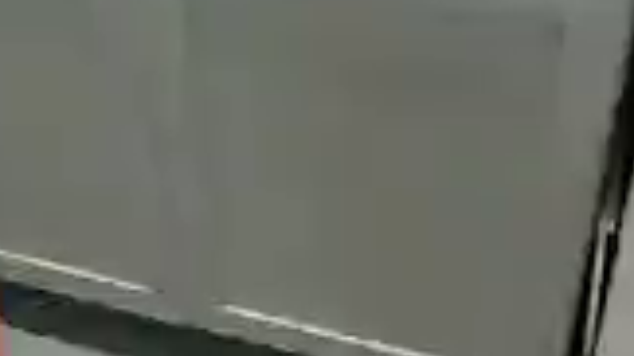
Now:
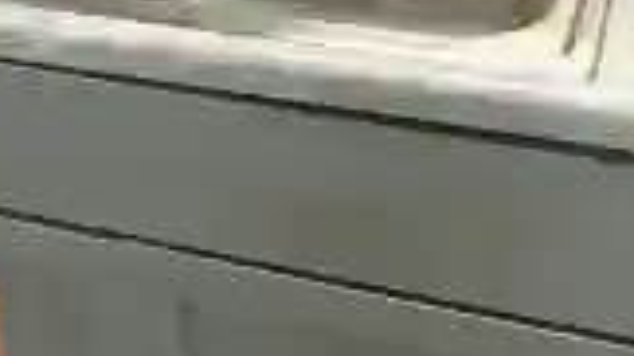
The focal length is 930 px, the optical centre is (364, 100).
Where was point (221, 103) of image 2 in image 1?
out of view
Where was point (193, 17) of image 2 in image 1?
out of view
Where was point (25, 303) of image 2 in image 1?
out of view
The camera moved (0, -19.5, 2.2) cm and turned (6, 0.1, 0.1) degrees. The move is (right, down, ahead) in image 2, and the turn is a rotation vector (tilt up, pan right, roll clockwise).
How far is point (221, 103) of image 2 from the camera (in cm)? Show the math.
In image 1: out of view, so can't triangulate
Depth ≈ 67.1 cm
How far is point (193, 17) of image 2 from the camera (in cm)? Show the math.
In image 1: out of view, so can't triangulate
Depth ≈ 70.1 cm
